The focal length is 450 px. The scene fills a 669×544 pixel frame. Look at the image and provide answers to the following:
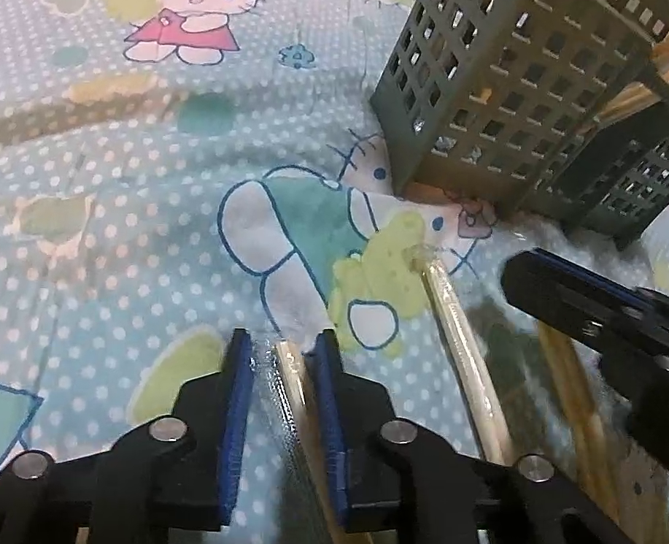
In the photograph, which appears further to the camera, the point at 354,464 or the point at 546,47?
the point at 546,47

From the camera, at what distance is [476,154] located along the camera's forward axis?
0.572 feet

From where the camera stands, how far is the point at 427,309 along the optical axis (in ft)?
0.501

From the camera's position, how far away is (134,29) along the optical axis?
170 millimetres

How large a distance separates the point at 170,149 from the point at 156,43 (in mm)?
70

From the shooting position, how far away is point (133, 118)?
0.142 metres

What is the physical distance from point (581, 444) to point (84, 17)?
11.22 inches

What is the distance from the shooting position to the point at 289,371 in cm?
12.0

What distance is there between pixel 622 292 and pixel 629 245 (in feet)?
0.514

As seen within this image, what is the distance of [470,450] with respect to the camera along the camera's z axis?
13.2 centimetres

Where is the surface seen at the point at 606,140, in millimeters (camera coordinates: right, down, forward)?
(130, -58, 178)

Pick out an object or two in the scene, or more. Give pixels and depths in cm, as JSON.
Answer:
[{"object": "grey-green lattice utensil holder", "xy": [523, 95], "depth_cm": 14.5}, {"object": "cartoon-print cloth", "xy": [5, 124], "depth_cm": 11.9}]

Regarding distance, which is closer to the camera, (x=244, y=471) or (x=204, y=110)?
(x=244, y=471)

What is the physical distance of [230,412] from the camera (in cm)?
8.5

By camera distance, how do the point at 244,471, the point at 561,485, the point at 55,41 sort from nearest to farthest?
the point at 561,485
the point at 244,471
the point at 55,41

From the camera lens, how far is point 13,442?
0.266 feet

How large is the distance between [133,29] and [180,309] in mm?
142

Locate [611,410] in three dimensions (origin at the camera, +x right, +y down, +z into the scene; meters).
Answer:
(0.122, 0.062, 0.163)
